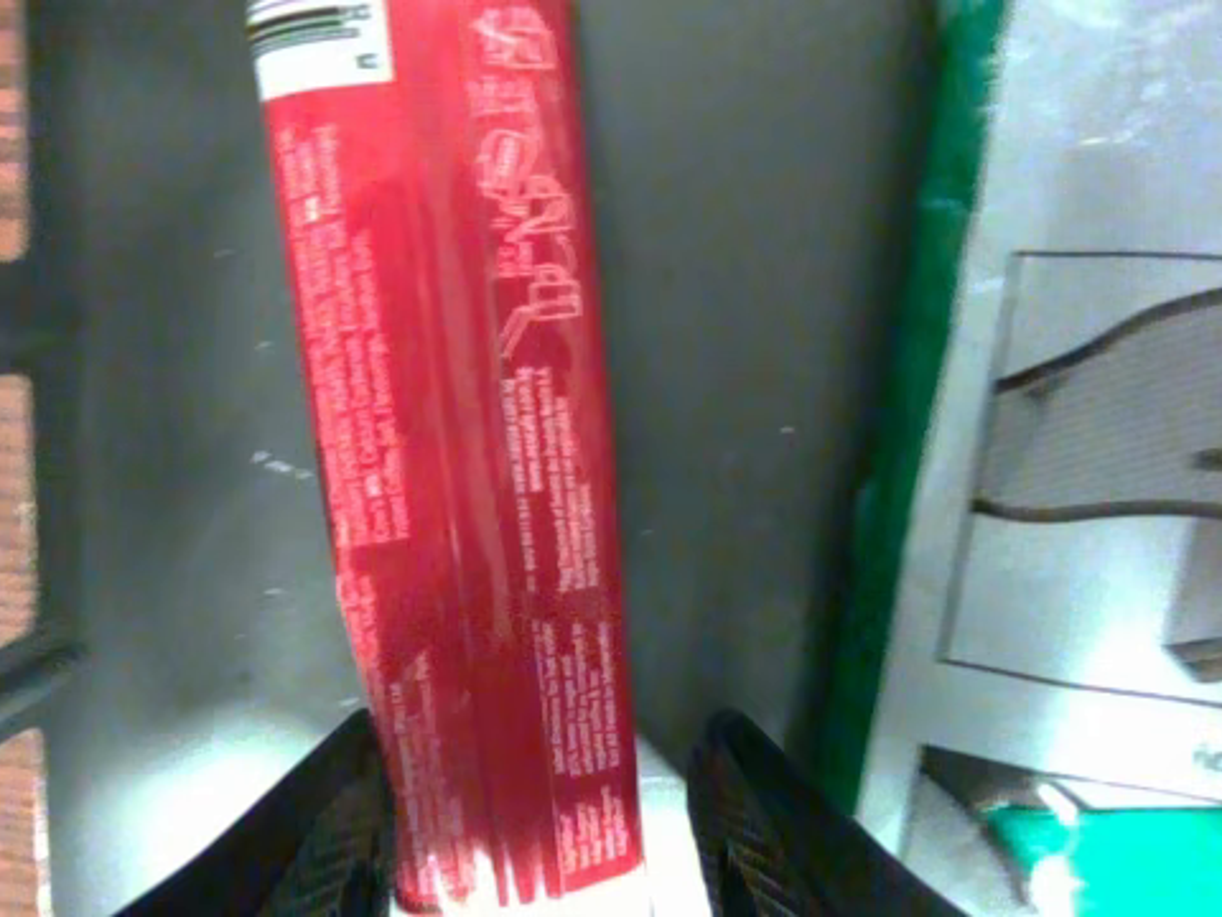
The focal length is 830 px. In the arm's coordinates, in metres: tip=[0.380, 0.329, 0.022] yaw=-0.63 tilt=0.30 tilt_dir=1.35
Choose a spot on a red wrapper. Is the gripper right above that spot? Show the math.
Red wrapper: at (418, 90)
Spot straight below the gripper: (538, 753)
Offset right in the picture ~ -0.011 m
Offset up in the picture ~ 0.071 m
Picture right, in the arm's axes = (cos(yaw), sin(yaw)) = (cos(-0.63), sin(-0.63)) = (0.808, -0.589)
Picture up, in the arm's axes = (-sin(yaw), cos(yaw)) = (0.589, 0.808)
Move = offset right * picture right + offset up * picture up = -0.011 * (0.808, -0.589) + 0.071 * (0.589, 0.808) = (0.033, 0.064) m
Target = tip + move = (0.380, 0.329) + (0.033, 0.064) = (0.413, 0.393) m
Length of the move = sqrt(0.033**2 + 0.064**2) = 0.072 m
Lined up (within 0.02 m)? 0.072 >= 0.02, so no
